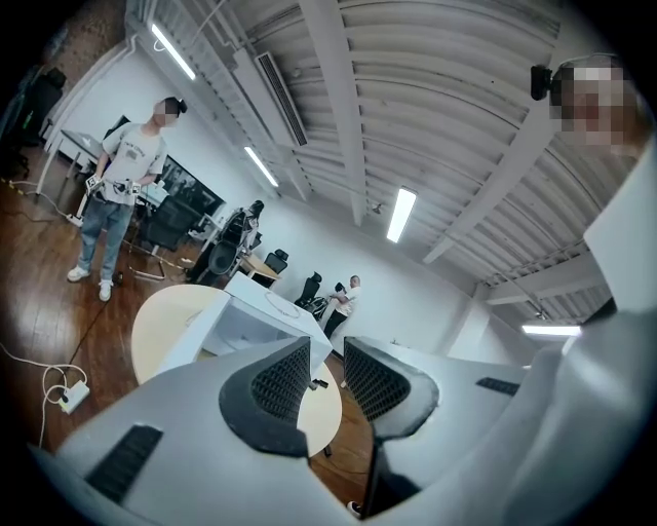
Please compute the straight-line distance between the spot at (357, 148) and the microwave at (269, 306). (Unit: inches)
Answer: 88.7
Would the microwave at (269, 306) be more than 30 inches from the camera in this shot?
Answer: No.
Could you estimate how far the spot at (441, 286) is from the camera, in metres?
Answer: 2.868
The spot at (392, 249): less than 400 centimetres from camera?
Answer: Yes.
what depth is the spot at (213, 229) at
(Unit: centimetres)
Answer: 368.8
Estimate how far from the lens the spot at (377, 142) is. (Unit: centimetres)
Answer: 170.0
